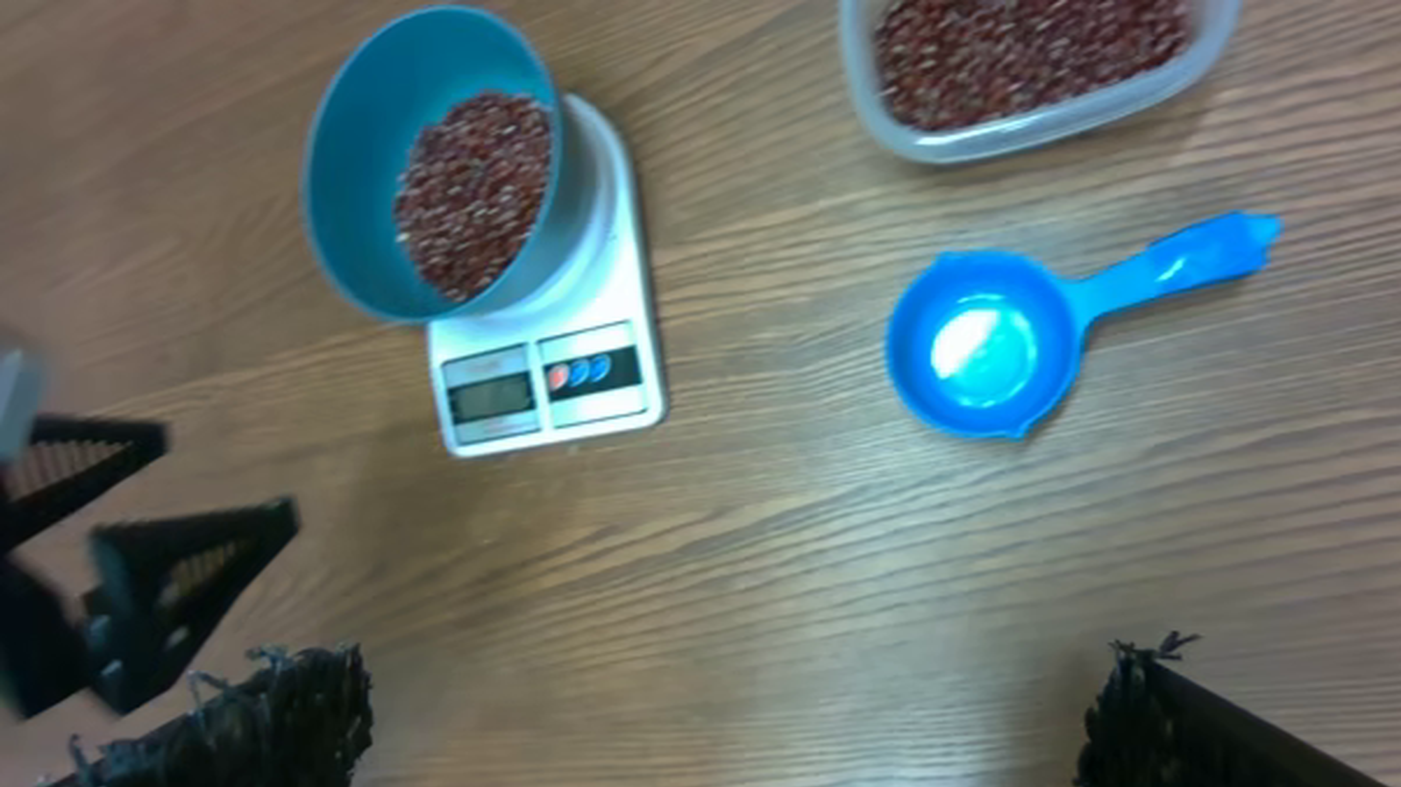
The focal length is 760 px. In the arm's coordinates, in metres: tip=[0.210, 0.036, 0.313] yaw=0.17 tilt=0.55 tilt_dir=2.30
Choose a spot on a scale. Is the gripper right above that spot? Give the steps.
Scale: at (545, 364)
Where the gripper would land: (927, 502)
Offset right in the image ≈ -0.225 m
Offset up in the image ≈ 0.077 m
Image right, in the arm's axes = (cos(yaw), sin(yaw)) = (cos(0.17), sin(0.17)) = (0.986, 0.169)
Image up, in the arm's axes = (-sin(yaw), cos(yaw)) = (-0.169, 0.986)
Move = offset right × image right + offset up × image up = -0.225 × (0.986, 0.169) + 0.077 × (-0.169, 0.986) = (-0.235, 0.038) m
Target = tip + move = (0.210, 0.036) + (-0.235, 0.038) = (-0.025, 0.074) m
Length of the move = √((-0.235)² + 0.038²) = 0.238 m
Lined up (within 0.02 m)? 0.238 ≥ 0.02, so no
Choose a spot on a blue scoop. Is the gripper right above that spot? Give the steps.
Blue scoop: at (990, 322)
Where the gripper would land: (927, 502)
Offset right in the image ≈ 0.032 m
Offset up in the image ≈ 0.092 m
Image right, in the arm's axes = (cos(yaw), sin(yaw)) = (cos(0.17), sin(0.17)) = (0.986, 0.169)
Image up, in the arm's axes = (-sin(yaw), cos(yaw)) = (-0.169, 0.986)
Move = offset right × image right + offset up × image up = 0.032 × (0.986, 0.169) + 0.092 × (-0.169, 0.986) = (0.016, 0.096) m
Target = tip + move = (0.210, 0.036) + (0.016, 0.096) = (0.226, 0.132) m
Length of the move = √(0.016² + 0.096²) = 0.097 m
Lined up (within 0.02 m)? 0.097 ≥ 0.02, so no
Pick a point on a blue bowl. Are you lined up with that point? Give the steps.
Blue bowl: at (447, 54)
Where the gripper would land: (927, 502)
Offset right in the image ≈ -0.257 m
Offset up in the image ≈ 0.247 m
Image right, in the arm's axes = (cos(yaw), sin(yaw)) = (cos(0.17), sin(0.17)) = (0.986, 0.169)
Image up, in the arm's axes = (-sin(yaw), cos(yaw)) = (-0.169, 0.986)
Move = offset right × image right + offset up × image up = -0.257 × (0.986, 0.169) + 0.247 × (-0.169, 0.986) = (-0.295, 0.200) m
Target = tip + move = (0.210, 0.036) + (-0.295, 0.200) = (-0.085, 0.236) m
Length of the move = √((-0.295)² + 0.200²) = 0.356 m
Lined up (within 0.02 m)? 0.356 ≥ 0.02, so no
